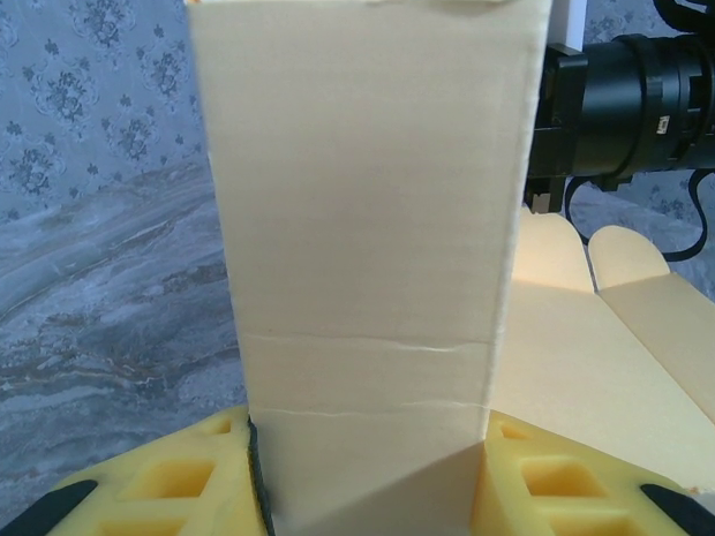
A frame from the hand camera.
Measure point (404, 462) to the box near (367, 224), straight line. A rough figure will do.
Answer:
4 cm.
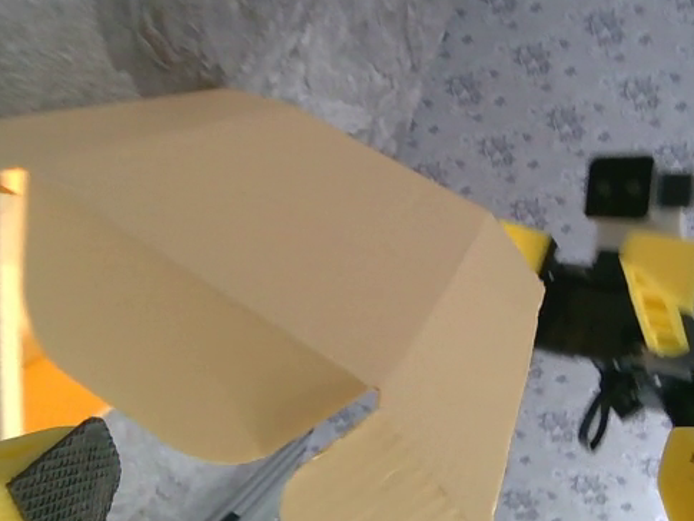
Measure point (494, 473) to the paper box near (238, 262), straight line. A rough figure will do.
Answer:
8 cm.
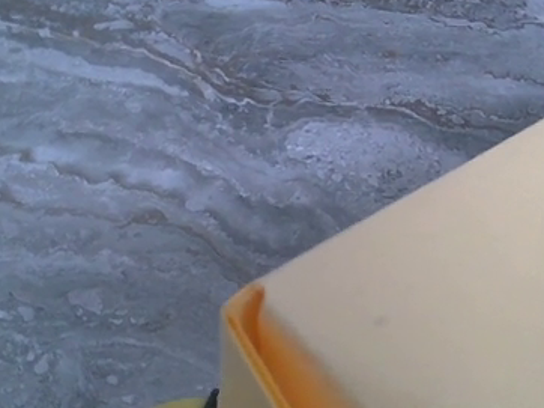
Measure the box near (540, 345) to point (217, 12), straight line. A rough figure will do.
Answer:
25 cm.
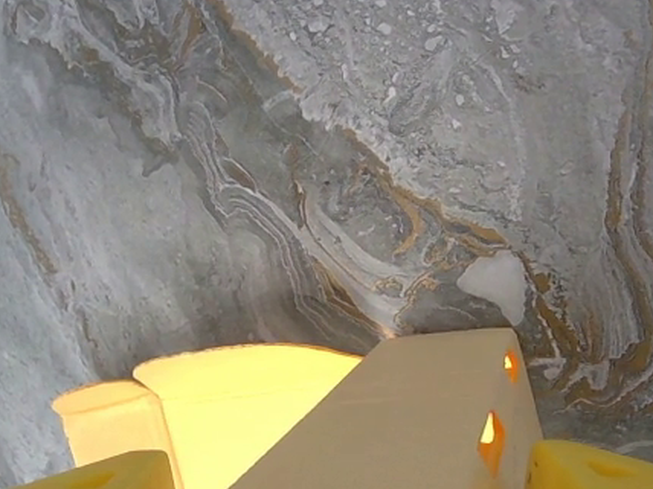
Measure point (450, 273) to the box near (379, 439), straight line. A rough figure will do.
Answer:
8 cm.
